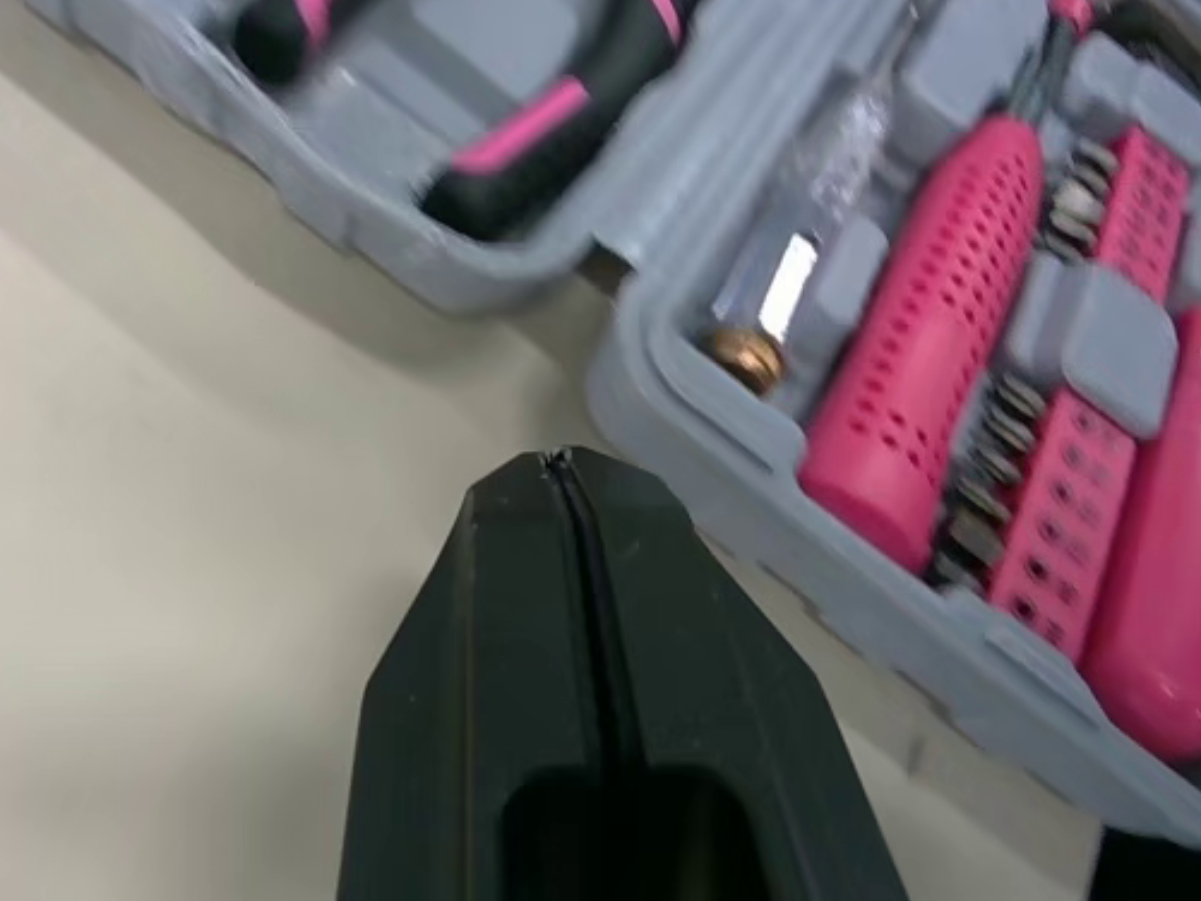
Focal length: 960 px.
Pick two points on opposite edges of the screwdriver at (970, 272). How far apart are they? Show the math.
True size: about 1.9 cm
Endpoints: (896, 249), (1015, 287)
Apparent size = sqrt((1015 - 896)^2 + (287 - 249)^2) = 125 px
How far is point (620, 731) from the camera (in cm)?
6.0
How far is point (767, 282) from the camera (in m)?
0.14
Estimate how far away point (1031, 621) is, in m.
0.13
